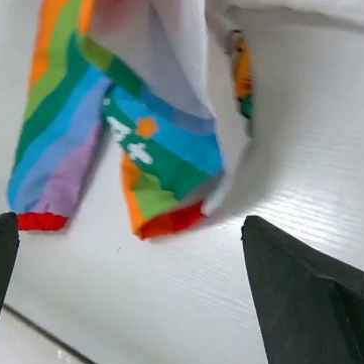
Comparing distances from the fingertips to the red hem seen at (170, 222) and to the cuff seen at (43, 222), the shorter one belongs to the red hem.
